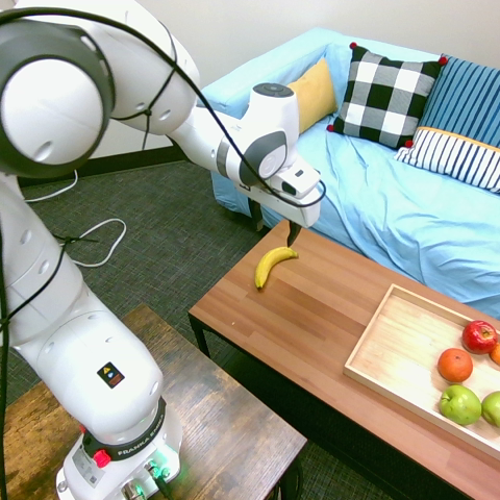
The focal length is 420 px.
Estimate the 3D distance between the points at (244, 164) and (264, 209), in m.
0.292
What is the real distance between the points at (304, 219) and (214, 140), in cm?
24.7
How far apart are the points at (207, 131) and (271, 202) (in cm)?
22.8
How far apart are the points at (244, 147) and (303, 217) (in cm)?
22.1
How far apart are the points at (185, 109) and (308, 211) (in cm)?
39.0
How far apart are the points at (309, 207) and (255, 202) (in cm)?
16.0
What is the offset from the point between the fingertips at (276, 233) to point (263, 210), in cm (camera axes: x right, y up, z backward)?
-3.0, 5.1, 1.7
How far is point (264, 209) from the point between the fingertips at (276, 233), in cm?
6.2
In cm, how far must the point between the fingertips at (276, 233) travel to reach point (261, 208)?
6.9
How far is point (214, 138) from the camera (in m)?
0.678
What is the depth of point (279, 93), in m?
0.689
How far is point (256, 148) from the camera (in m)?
0.655
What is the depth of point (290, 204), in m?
0.830
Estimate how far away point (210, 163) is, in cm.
69.2
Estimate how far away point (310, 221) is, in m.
0.823
